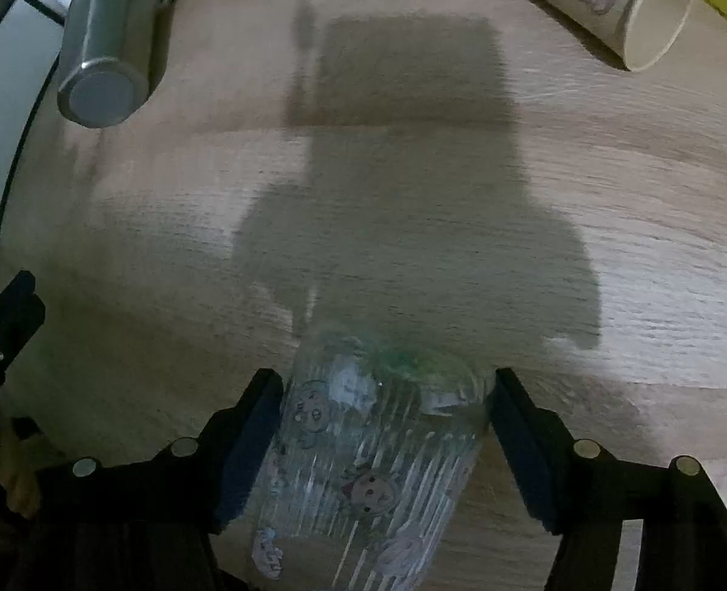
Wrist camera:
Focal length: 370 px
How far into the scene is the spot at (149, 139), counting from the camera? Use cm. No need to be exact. 20 cm.
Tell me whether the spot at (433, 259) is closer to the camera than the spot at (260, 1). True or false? True.
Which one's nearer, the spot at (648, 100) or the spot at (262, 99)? The spot at (648, 100).
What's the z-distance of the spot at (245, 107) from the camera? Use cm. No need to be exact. 18 cm.
